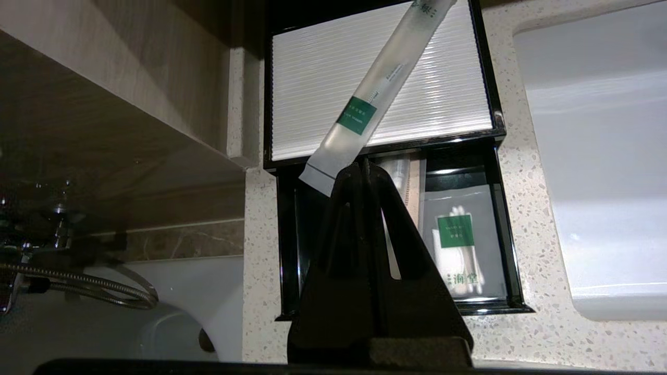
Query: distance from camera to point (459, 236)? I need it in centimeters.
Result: 30.5cm
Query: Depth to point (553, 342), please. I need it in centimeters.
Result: 28.3cm
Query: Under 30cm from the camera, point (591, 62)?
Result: no
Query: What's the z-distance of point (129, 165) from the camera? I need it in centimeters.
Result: 37.1cm
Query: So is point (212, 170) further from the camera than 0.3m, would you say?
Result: yes
